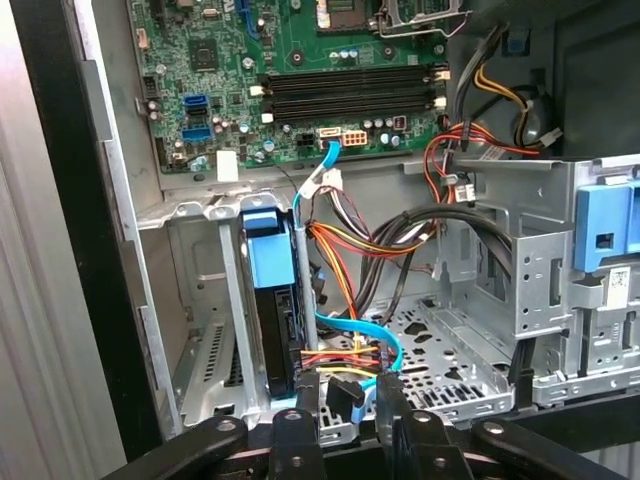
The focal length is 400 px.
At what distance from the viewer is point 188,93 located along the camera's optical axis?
31.0 cm

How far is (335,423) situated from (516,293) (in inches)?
4.96

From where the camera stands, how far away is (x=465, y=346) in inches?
11.64

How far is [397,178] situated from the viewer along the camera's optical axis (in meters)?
0.366

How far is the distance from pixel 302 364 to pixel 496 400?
0.117 metres

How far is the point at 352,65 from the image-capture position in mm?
324

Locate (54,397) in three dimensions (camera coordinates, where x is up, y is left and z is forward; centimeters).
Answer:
(-14.2, 24.8, 36.5)

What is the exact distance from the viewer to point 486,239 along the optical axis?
0.905 ft

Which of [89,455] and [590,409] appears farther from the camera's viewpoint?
[89,455]

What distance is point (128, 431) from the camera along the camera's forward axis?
0.633ft

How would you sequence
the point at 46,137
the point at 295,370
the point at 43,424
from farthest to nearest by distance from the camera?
the point at 43,424 > the point at 295,370 > the point at 46,137

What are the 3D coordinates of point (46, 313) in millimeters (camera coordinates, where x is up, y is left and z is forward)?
(-61, 243, 348)

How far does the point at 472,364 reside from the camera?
0.930ft

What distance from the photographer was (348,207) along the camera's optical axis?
35.0 centimetres

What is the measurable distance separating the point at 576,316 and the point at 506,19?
235mm

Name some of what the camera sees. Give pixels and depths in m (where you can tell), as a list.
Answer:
- tall cage (560, 301): 0.230 m
- board (301, 60): 0.316 m
- black plug (347, 393)
- blue cable (390, 341)
- disk (275, 320): 0.216 m
- wires (345, 352)

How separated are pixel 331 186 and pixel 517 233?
0.143 m

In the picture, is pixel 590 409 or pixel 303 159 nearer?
pixel 590 409
